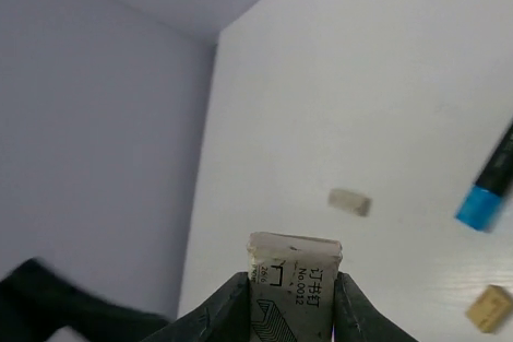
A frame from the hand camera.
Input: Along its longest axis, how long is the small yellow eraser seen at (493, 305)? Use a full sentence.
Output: In real life, the small yellow eraser seen at (493, 305) is about 3.5 cm long.
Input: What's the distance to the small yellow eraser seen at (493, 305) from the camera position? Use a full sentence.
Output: The distance between the camera and the small yellow eraser seen at (493, 305) comes out to 32.6 cm.
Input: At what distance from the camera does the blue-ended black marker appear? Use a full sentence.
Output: Measured from the camera, the blue-ended black marker is 33.7 cm away.
